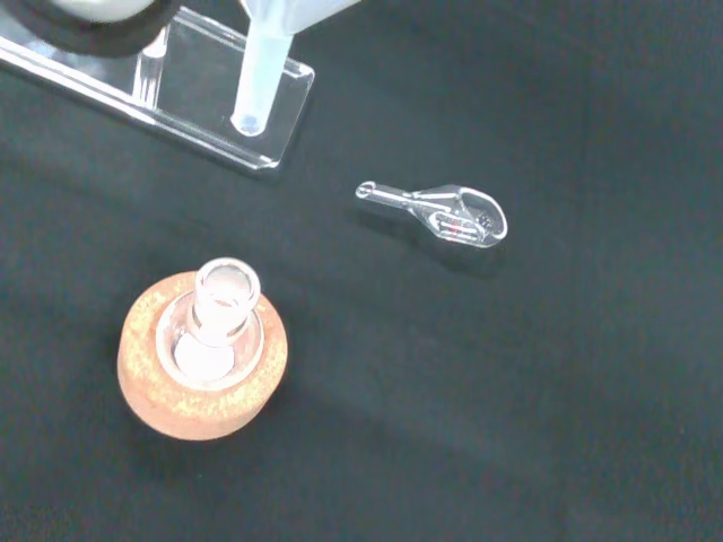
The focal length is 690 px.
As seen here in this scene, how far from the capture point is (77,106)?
16.02 inches

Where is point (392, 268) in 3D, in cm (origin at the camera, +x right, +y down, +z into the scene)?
(1.8, -0.2, 43.5)

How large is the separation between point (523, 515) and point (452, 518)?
0.148 feet

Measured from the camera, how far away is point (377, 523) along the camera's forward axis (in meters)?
0.353

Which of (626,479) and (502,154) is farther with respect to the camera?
(502,154)

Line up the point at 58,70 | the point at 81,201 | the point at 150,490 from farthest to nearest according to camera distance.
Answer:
the point at 58,70 > the point at 81,201 > the point at 150,490

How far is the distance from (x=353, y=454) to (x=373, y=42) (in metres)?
0.323

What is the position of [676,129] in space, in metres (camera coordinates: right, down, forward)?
(0.282, -0.130, 0.632)

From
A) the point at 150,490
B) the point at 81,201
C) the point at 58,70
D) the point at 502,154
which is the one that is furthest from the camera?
the point at 502,154

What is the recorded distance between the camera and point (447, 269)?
0.452 metres

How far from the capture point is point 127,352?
31.1 centimetres

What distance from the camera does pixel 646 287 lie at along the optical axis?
20.25 inches

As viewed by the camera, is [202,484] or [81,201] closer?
[202,484]

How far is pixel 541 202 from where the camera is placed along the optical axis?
517 millimetres

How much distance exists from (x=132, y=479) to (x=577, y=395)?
0.271 metres

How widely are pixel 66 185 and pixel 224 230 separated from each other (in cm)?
8.7

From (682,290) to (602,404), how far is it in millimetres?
140

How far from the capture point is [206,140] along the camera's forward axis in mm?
430

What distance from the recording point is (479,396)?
413 mm

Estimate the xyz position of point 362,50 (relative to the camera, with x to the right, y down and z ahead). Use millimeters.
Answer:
(-2, -169, 525)

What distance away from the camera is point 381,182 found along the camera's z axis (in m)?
0.467

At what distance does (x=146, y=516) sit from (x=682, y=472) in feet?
1.073

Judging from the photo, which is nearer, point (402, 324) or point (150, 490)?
point (150, 490)
